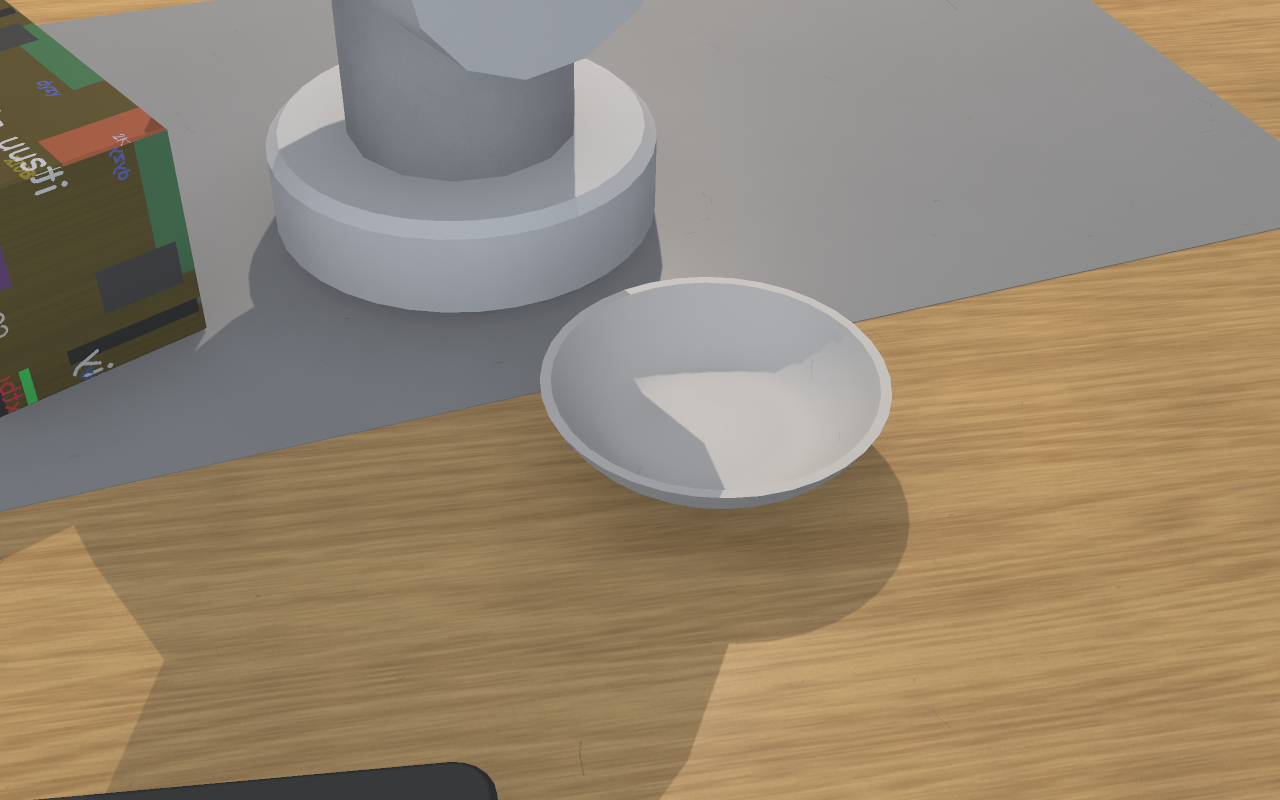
When you look at this photo, can you tell me which of the two, the spot at (1026,38) or the bowl at (715,391), is positioned farther away from the camera that took it? -> spot at (1026,38)
Guess how far the spot at (666,226) is from the lens. In centimeters, please. Number only. -> 53.4
From the camera's point of view, is the spot at (511,210) more than 80cm away? -> No.
When you look at this photo, can you tell me which of the two, the spot at (435,632) or the spot at (166,372), is positioned farther away from the camera that took it? -> spot at (166,372)
The spot at (586,250) is how far from the camera, in centimeters? Number only. -> 49.2
Could you estimate how far the spot at (1001,570) is from the camera, in centimeters? Number only. -> 41.1
